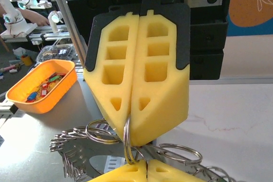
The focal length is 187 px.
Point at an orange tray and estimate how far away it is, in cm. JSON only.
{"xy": [52, 95], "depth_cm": 62.0}
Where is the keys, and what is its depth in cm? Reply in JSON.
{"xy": [42, 87], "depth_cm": 71.9}
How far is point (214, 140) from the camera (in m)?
0.50
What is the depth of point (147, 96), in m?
0.08
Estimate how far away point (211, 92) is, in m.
0.64
